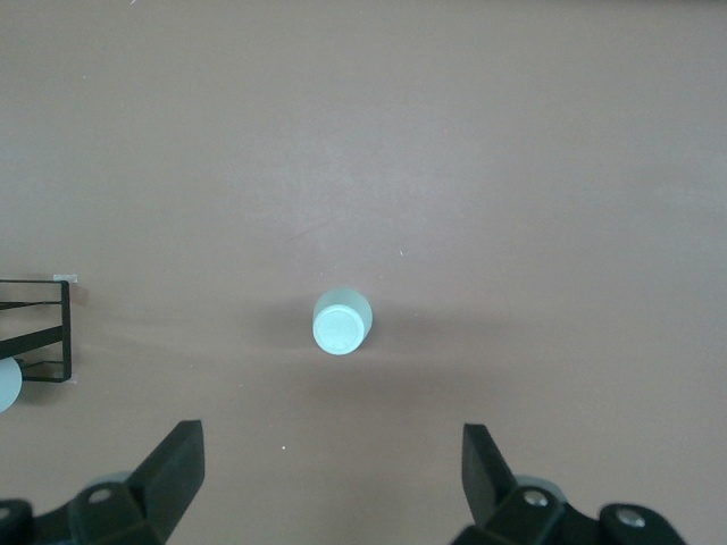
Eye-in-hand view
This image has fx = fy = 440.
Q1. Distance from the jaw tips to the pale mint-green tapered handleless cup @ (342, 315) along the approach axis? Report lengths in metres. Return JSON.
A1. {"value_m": 0.313}

